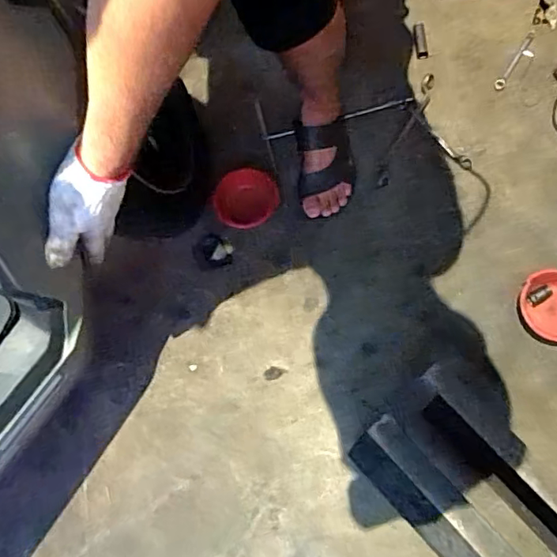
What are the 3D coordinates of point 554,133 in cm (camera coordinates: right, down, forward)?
(55.8, -29.1, 97.7)

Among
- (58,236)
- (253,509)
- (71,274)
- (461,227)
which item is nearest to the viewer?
(58,236)

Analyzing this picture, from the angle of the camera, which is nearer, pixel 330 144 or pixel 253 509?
pixel 253 509

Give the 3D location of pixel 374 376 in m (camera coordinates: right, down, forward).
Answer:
(0.172, 0.167, 0.893)

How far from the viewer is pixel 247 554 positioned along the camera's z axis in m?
0.830

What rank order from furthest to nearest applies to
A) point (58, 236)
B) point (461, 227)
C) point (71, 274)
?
point (461, 227) > point (71, 274) > point (58, 236)

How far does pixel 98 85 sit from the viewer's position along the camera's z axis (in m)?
0.415

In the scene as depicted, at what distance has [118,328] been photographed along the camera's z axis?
966 mm

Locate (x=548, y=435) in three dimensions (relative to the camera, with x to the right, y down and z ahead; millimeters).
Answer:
(435, 248, 794)

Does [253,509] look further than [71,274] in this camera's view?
Yes

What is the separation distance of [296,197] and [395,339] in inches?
12.87

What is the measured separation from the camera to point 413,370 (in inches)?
34.97

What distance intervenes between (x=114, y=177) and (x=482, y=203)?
2.315 feet

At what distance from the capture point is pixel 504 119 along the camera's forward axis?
3.264 feet

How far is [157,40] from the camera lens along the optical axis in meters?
0.357

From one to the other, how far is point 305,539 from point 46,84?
707mm

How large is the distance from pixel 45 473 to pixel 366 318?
0.574 m

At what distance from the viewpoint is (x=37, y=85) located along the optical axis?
46.0cm

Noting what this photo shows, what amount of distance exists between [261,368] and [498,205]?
0.535m

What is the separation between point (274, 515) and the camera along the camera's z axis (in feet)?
2.748

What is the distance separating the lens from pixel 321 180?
987mm

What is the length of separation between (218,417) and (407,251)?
44.3cm

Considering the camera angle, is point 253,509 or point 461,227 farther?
point 461,227
